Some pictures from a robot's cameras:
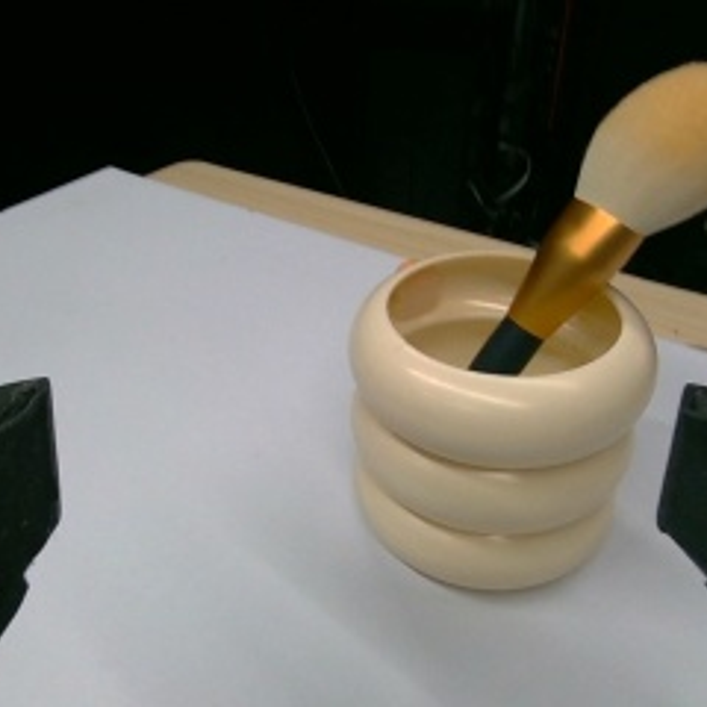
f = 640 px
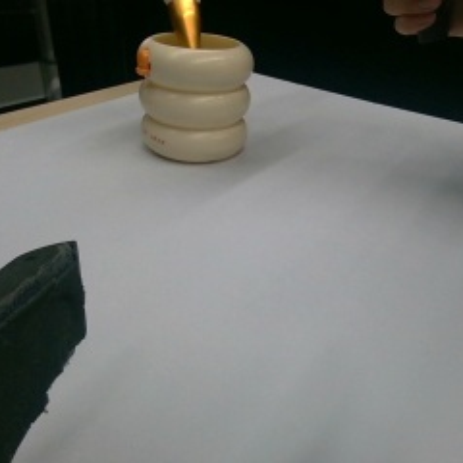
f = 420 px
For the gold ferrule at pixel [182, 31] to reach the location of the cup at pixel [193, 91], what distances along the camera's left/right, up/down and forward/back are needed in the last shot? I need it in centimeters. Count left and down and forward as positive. -1.4, 6.5, -3.1
